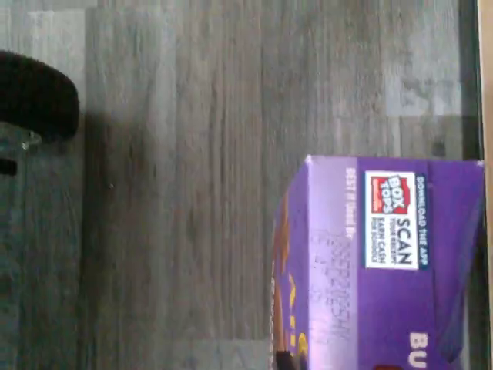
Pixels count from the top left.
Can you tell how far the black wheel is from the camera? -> around 411 mm
